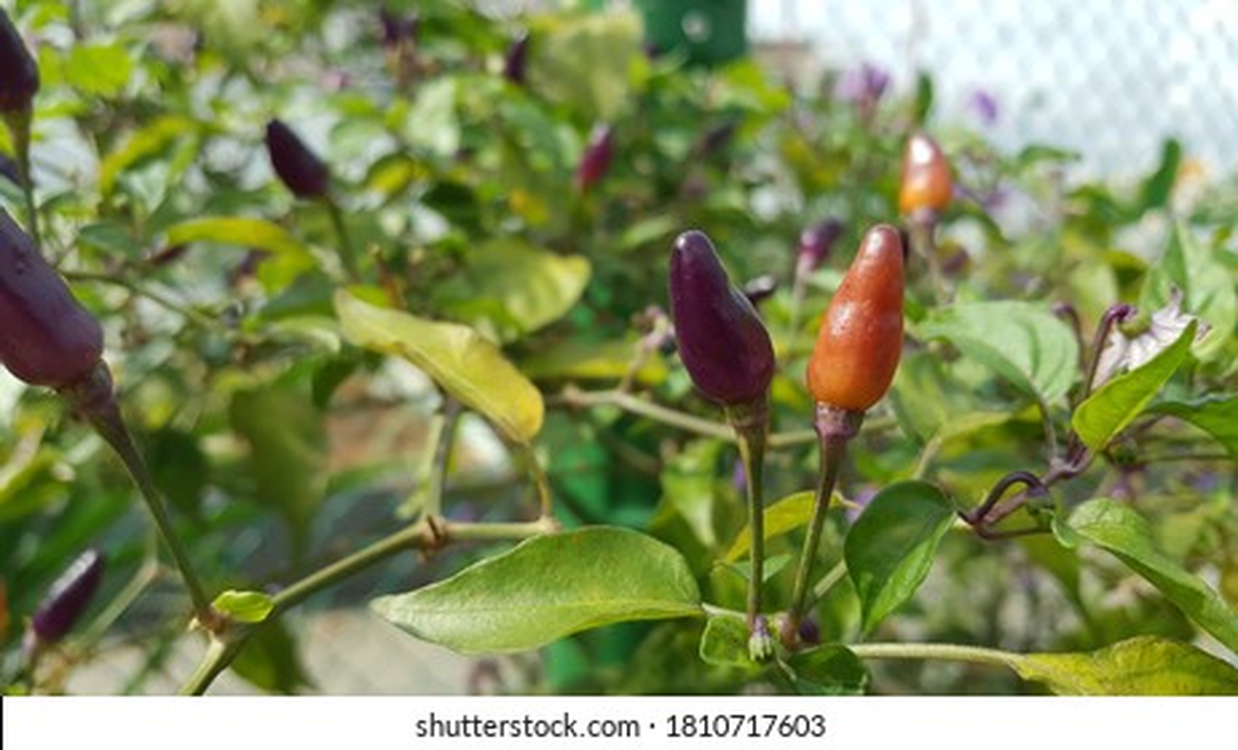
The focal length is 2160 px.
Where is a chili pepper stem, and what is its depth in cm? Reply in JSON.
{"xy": [754, 475], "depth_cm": 28.6}
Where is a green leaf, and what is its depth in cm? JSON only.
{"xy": [550, 593], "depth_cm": 28.7}
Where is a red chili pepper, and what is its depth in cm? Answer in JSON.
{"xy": [861, 328], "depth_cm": 27.8}
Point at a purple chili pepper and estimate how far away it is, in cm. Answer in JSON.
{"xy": [716, 325], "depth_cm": 27.7}
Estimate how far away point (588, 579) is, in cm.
28.9
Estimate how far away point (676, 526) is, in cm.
41.0
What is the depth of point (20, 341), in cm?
28.2
